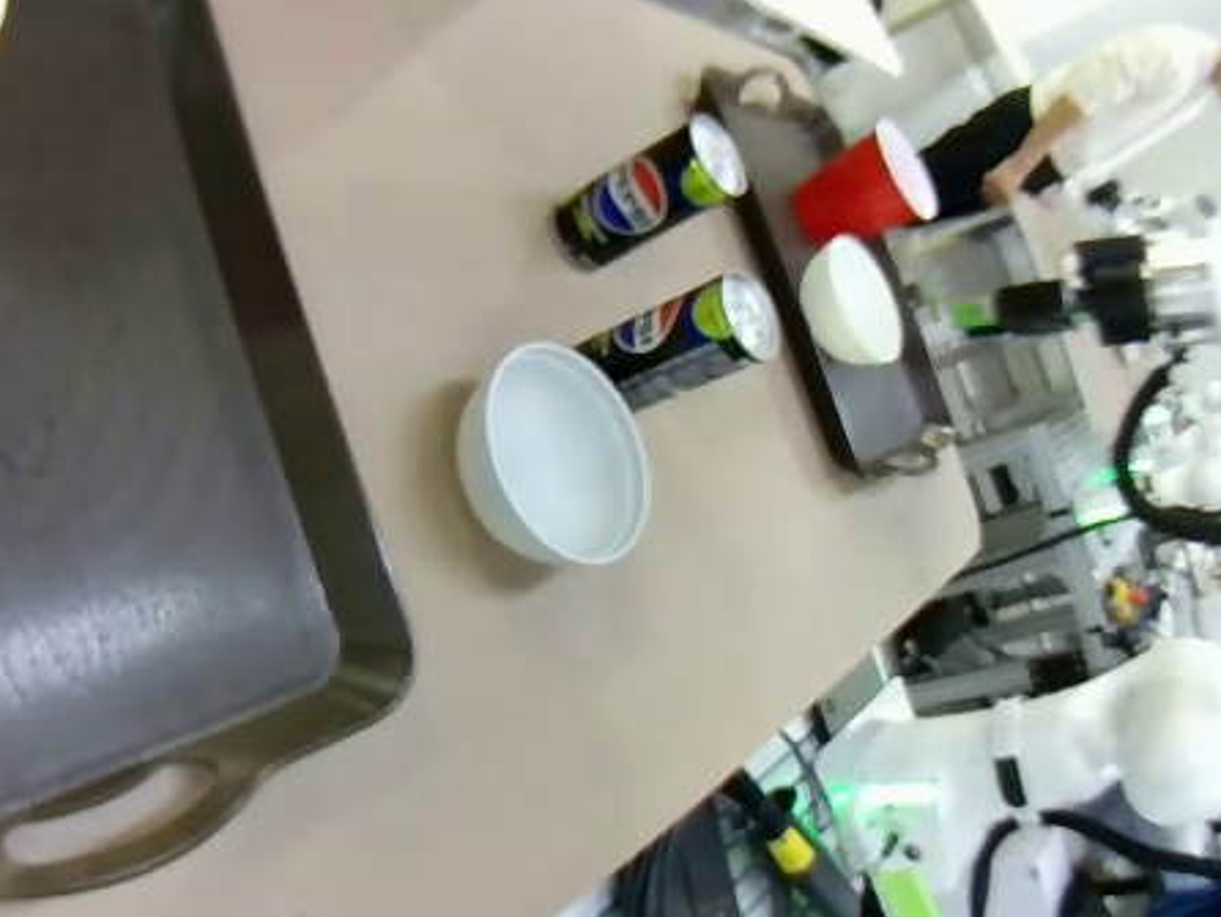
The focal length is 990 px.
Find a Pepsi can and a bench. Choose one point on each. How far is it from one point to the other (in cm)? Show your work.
Pepsi can: at (683, 332), depth ≈ 50.6 cm
Bench: at (496, 661), depth ≈ 49.3 cm
Offset across the image ≈ 19.4 cm
Depth offset = 50.6 - 49.3 = 1.3 cm
Straight-line distance = sqrt(offset across the image^2 + depth offset^2) = sqrt(19.4^2 + 1.3^2) = 19.4 cm
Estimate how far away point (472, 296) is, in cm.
54.4
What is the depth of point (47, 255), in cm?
35.1
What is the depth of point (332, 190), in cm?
48.1
